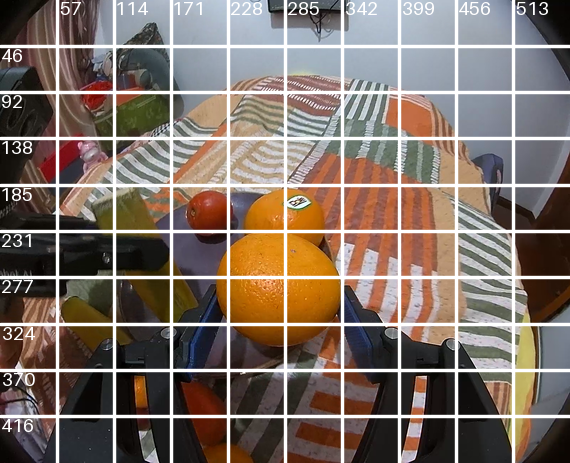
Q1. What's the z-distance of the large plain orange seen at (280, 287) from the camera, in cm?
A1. 8.4 cm

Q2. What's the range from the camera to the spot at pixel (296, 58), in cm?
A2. 92.0 cm

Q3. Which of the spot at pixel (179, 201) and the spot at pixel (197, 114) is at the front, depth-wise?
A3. the spot at pixel (179, 201)

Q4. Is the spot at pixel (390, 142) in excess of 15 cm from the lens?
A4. yes

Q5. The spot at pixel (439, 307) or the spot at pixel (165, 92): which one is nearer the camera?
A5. the spot at pixel (439, 307)

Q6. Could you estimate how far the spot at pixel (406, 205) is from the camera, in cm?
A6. 22.6 cm

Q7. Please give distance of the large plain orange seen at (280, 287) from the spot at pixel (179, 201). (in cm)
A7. 22.1 cm

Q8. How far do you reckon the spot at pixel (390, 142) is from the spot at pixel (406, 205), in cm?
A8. 16.5 cm

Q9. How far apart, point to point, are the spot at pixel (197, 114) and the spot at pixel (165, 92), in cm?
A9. 118.1 cm

